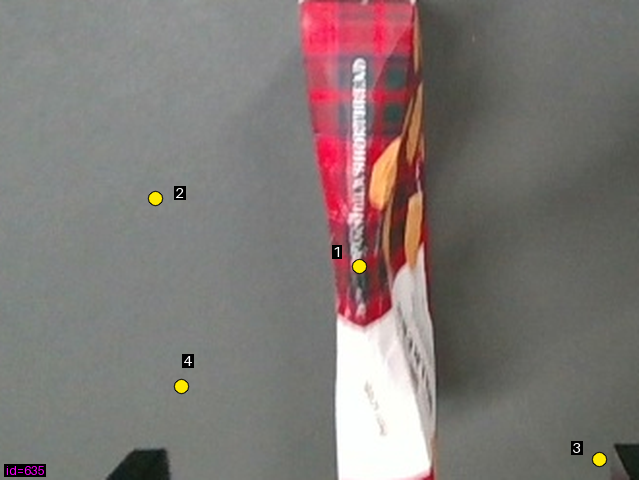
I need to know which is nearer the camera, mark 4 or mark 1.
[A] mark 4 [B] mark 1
B
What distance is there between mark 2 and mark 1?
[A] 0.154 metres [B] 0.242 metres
A
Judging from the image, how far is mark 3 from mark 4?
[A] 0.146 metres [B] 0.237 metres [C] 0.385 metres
B
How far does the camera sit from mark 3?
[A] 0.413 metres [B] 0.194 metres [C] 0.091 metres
A
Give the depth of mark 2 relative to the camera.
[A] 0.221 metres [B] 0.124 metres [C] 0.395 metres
C
